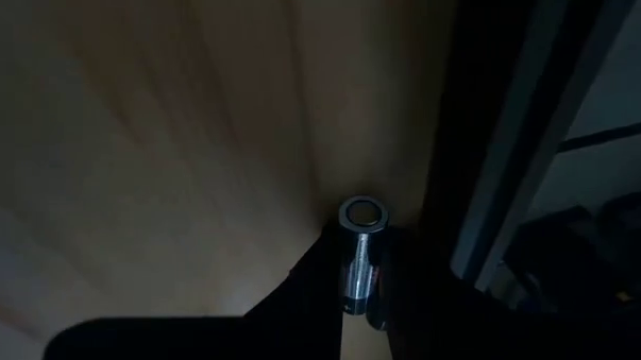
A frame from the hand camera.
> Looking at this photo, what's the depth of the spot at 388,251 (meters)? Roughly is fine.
0.09 m
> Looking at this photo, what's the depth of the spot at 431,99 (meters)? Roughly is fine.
0.09 m
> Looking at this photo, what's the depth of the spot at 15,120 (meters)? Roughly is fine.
0.07 m
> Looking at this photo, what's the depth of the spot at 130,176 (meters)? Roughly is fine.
0.08 m
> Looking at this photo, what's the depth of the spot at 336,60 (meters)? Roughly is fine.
0.07 m
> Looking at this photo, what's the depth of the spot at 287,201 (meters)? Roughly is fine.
0.10 m
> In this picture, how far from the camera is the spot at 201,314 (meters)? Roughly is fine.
0.13 m
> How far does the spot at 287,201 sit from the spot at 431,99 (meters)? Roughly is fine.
0.05 m
